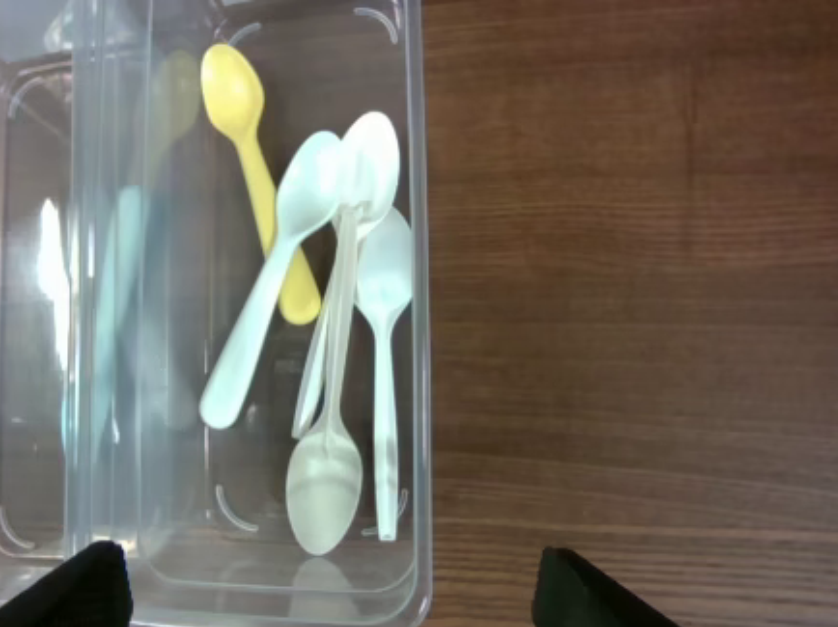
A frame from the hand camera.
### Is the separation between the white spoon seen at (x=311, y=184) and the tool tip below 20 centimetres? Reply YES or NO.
NO

